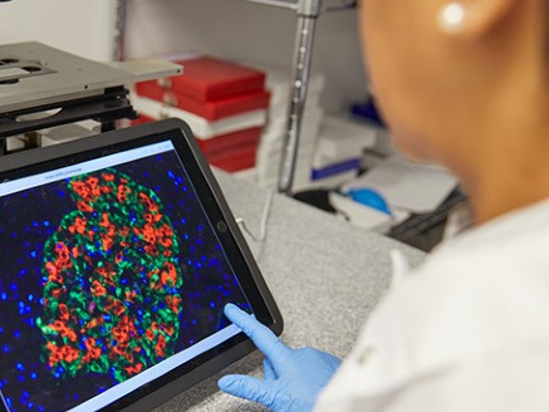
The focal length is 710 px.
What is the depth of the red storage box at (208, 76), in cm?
160.5
